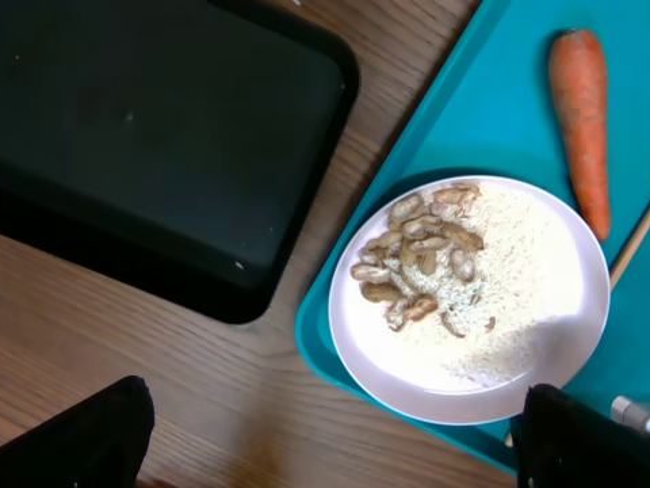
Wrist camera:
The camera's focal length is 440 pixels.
What depth would a depth sensor at the camera report for the black tray at pixel (136, 136), in millimeters? Just the number. 291
I want to know how far the chopstick at pixel (649, 216) is from the camera. Measure in millimeters. Just the number. 280
nearer the camera? the carrot at pixel (580, 122) or the surface at (247, 246) carrot at pixel (580, 122)
How much is the distance from the carrot at pixel (580, 122) to the surface at (247, 246), in millimeters? Just the number. 222
Is the surface at (145, 80) farther from the camera than the surface at (364, 415), or is it the other way around? surface at (364, 415)
